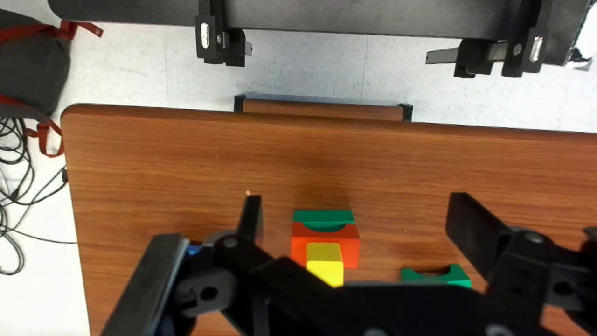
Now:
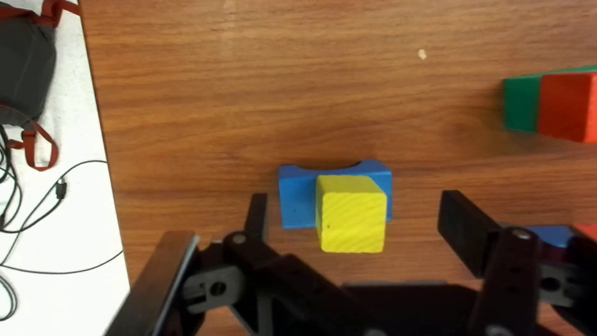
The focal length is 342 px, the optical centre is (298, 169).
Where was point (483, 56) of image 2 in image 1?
[282, 198]
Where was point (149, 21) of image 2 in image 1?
[99, 160]
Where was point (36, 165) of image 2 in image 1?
[47, 152]
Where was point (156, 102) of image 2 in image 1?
[101, 200]
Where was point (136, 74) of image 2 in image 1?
[91, 185]
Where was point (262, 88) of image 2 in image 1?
[160, 200]
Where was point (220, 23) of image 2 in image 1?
[137, 165]
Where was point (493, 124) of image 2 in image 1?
[289, 233]
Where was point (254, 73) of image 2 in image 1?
[156, 192]
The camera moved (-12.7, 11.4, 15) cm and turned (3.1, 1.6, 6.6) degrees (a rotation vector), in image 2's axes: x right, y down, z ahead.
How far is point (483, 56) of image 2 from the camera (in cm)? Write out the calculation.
Match in image 1: (282, 198)
Lens distortion: small
Without the rotation = (282, 198) rotated by (-3.1, -1.6, -6.6) degrees = (277, 219)
Parallax in x = 277 - 483 = -206 px
Pixels from centre = 277 - 298 = -21 px
Depth = (focal length * move right - pixels from centre * move ahead) / parallax = (342 * (-12.7) - (-21) * 15) / (-206) = (-4343.4 - (-315)) / (-206) = -4028.4 / (-206) = 19.6 cm
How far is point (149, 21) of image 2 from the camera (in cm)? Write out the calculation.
Match in image 1: (99, 160)
Lens distortion: small
Without the rotation = (99, 160) rotated by (-3.1, -1.6, -6.6) degrees = (87, 202)
Parallax in y = 202 - 21 = 181 px
Pixels from centre = 202 - 169 = 33 px
Depth = (focal length * move down - pixels from centre * move ahead) / parallax = (342 * 11.4 - 33 * 15) / 181 = (3898.8 - 495) / 181 = 3403.8 / 181 = 18.8 cm
